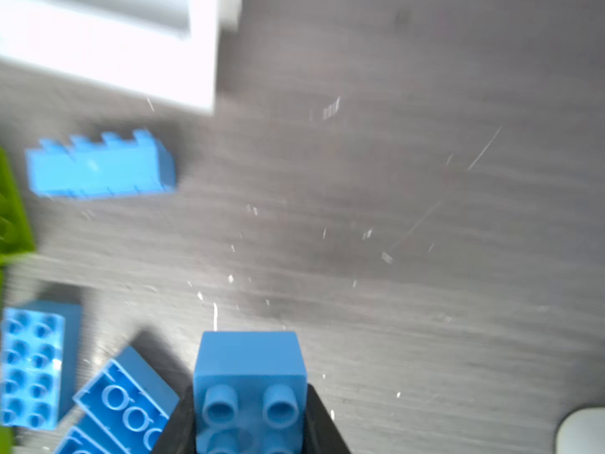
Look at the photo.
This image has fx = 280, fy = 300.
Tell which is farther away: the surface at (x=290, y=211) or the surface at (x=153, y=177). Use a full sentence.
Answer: Between the surface at (x=290, y=211) and the surface at (x=153, y=177), the more distant from the lens is the surface at (x=290, y=211).
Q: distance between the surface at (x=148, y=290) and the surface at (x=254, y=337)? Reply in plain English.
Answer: Straight-line distance, the surface at (x=148, y=290) to the surface at (x=254, y=337): 10.4 cm.
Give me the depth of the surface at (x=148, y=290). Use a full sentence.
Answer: The distance between the lens and the surface at (x=148, y=290) is 15.7 cm.
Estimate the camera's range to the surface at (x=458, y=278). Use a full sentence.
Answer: The distance between the lens and the surface at (x=458, y=278) is 19.0 cm.
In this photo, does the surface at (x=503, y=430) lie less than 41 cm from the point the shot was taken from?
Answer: yes
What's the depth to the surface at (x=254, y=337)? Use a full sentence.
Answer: In camera coordinates, the surface at (x=254, y=337) has a depth of 8.9 cm.
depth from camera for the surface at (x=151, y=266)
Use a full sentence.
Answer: Seen from the camera, the surface at (x=151, y=266) lies at a depth of 15.7 cm.
